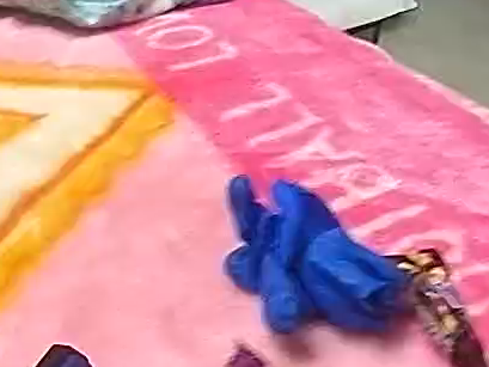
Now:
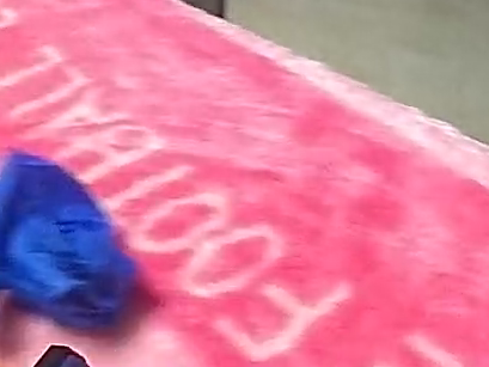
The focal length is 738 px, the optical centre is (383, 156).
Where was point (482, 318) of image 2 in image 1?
out of view
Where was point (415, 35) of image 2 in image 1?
out of view
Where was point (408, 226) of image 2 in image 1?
out of view
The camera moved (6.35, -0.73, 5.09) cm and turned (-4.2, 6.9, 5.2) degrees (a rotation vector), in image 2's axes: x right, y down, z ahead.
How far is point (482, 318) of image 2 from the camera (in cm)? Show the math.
Match in image 1: out of view, so can't triangulate
Estimated depth ≈ 27.5 cm
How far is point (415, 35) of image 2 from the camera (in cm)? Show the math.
Match in image 1: out of view, so can't triangulate
Estimated depth ≈ 173.7 cm
